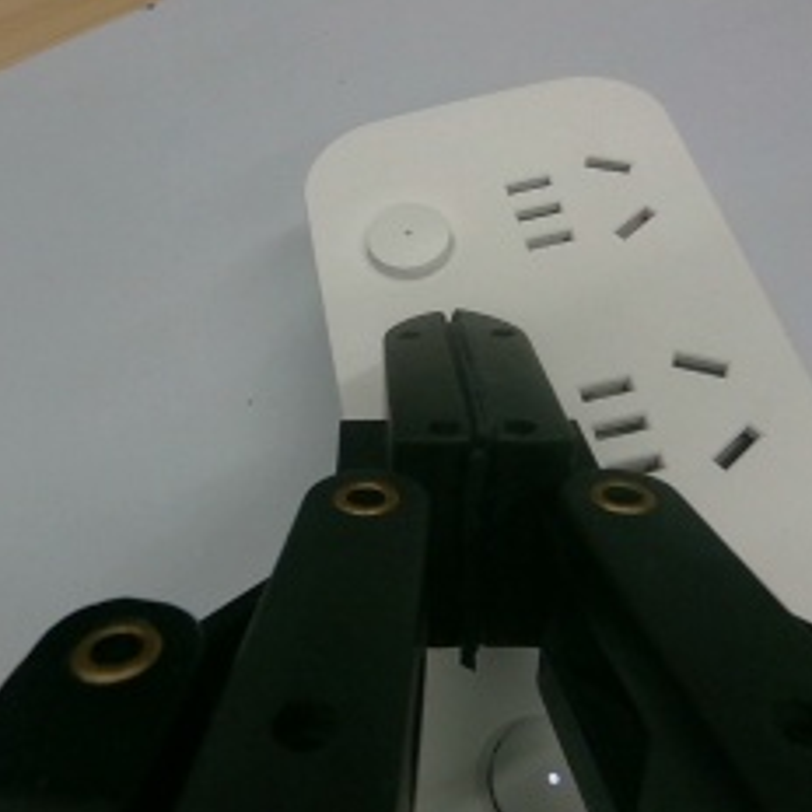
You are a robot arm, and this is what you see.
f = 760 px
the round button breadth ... 1.4 cm
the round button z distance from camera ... 12.6 cm
